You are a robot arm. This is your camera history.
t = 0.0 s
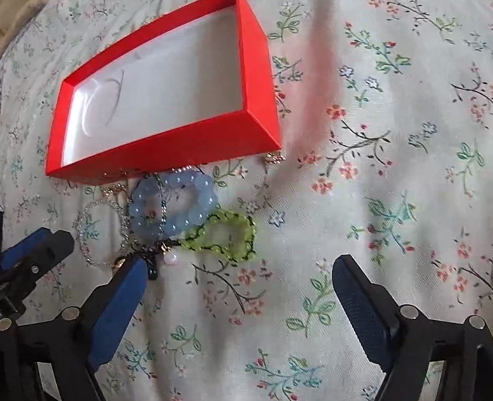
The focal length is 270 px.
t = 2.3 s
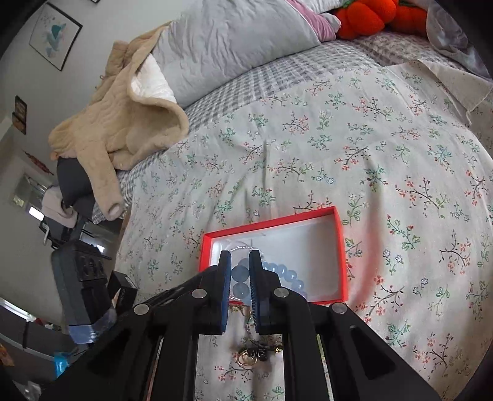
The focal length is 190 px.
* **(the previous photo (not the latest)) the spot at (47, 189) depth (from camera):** 0.245 m
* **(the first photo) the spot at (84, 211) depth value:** 0.223 m
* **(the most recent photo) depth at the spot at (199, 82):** 0.586 m
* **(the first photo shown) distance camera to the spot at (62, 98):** 0.184 m
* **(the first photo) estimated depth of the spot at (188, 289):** 0.168 m
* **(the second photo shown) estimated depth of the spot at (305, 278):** 0.175 m
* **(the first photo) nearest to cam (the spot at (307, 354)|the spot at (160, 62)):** The spot at (307, 354)
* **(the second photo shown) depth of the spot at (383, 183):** 0.193 m
